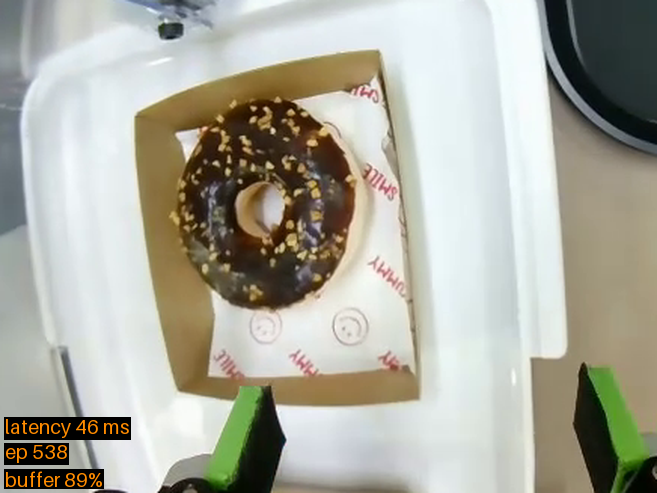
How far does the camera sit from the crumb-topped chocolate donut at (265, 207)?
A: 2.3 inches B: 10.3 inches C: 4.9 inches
B
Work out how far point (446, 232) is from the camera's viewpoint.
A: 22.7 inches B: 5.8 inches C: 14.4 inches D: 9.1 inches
D
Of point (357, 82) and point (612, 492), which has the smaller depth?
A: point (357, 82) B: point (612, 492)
B
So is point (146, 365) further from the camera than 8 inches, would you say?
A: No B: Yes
B
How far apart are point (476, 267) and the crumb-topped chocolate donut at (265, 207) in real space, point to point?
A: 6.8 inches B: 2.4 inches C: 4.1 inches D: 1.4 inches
C
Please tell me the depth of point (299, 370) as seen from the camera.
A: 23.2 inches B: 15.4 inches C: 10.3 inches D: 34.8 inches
C
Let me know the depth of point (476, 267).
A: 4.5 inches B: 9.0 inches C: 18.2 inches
B
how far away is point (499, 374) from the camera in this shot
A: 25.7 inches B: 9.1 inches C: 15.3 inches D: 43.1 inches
B
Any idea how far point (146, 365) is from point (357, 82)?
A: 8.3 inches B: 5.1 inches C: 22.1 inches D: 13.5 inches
A
